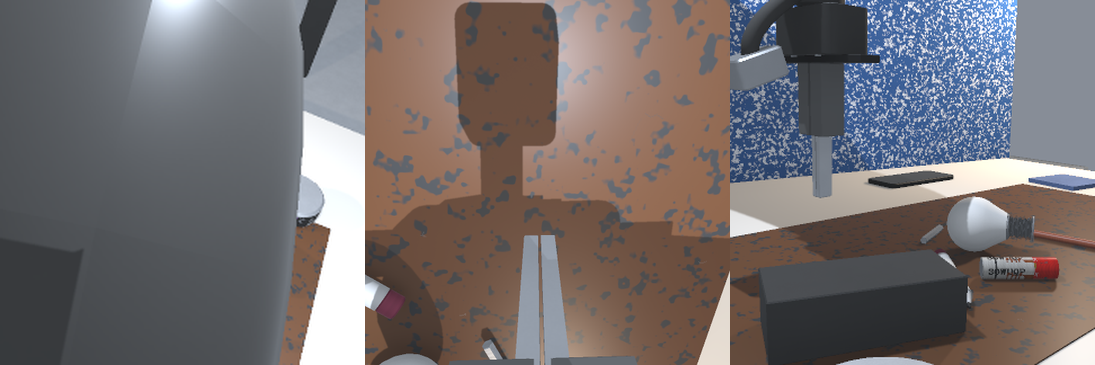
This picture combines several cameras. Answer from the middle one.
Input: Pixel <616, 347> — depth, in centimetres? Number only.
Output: 21.2
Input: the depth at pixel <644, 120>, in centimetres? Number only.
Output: 16.2
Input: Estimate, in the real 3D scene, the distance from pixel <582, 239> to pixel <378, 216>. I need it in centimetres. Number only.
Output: 11.6
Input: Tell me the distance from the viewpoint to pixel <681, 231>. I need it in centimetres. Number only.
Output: 18.5
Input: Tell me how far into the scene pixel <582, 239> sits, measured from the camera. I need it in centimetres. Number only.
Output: 18.2
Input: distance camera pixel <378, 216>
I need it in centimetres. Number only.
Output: 17.0
